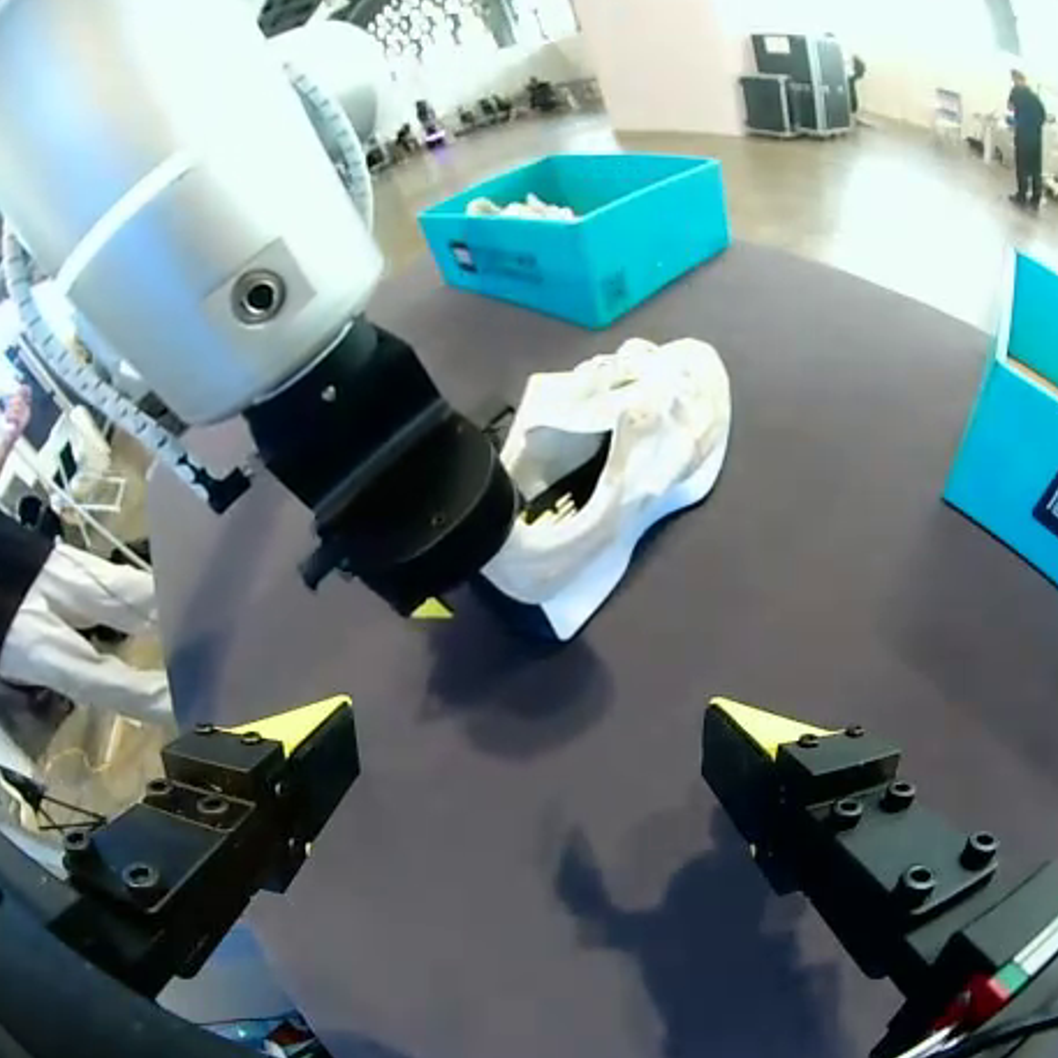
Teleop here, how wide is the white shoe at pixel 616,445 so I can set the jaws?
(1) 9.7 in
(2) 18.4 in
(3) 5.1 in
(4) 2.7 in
3
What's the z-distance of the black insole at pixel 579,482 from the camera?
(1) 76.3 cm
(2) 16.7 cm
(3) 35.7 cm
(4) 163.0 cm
3
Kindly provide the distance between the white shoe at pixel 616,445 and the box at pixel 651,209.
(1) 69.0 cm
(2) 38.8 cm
2
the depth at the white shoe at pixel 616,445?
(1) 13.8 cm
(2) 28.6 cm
2
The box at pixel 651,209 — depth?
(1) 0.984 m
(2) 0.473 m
2
